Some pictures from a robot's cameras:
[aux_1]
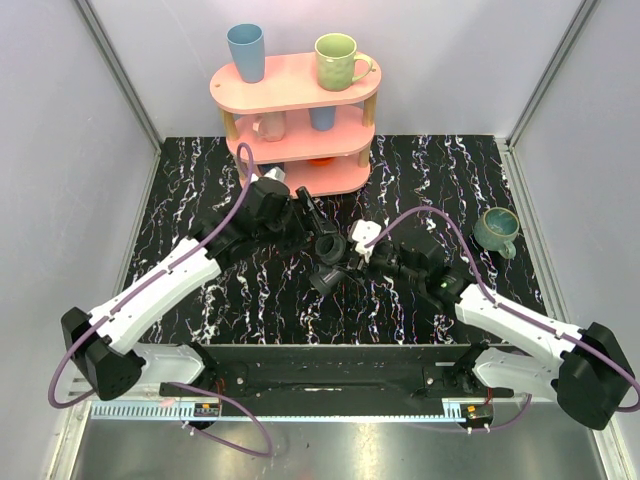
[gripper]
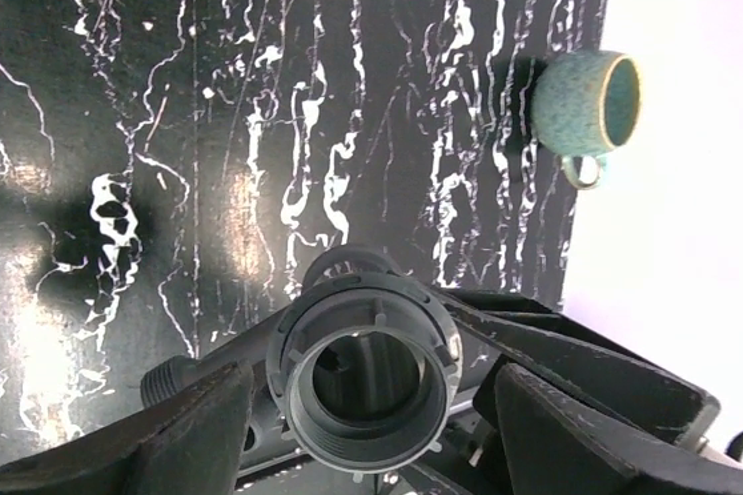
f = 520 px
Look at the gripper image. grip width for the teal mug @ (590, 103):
0.118 m
